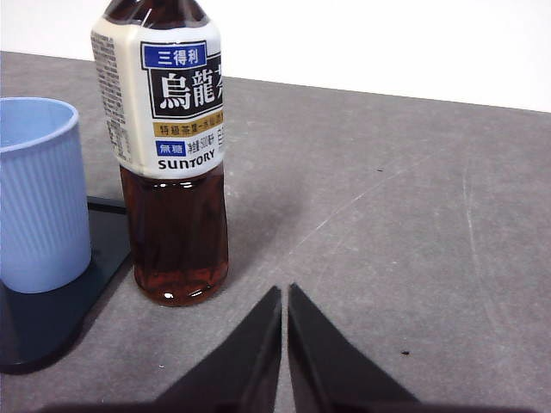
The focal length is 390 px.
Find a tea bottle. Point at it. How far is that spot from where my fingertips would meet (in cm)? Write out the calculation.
Where the fingertips would meet: at (285, 298), depth ≈ 12.3 cm
Tea bottle: at (170, 146), depth ≈ 19.4 cm
Ahead = object depth - fingertip depth = 19.4 - 12.3 = 7.1 cm
Right of the fingertips ≈ -5.7 cm
Down from the fingertips ≈ -5.9 cm
Straight-line distance = √(ahead² + right² + down²) = √(7.1² + (-5.7)² + (-5.9)²) = 10.8 cm
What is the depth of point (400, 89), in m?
0.659
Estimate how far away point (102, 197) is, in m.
0.352
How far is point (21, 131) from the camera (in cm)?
25.5
